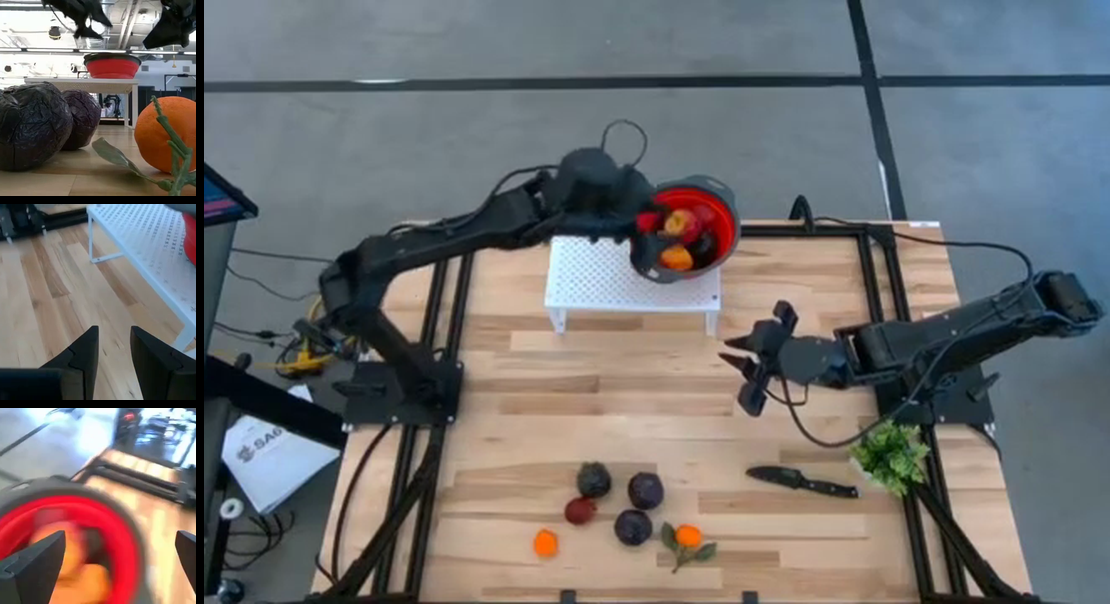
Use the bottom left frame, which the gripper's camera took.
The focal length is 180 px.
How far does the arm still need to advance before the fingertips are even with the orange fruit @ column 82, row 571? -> Still 0.084 m.
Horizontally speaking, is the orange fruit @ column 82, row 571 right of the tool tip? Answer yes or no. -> no
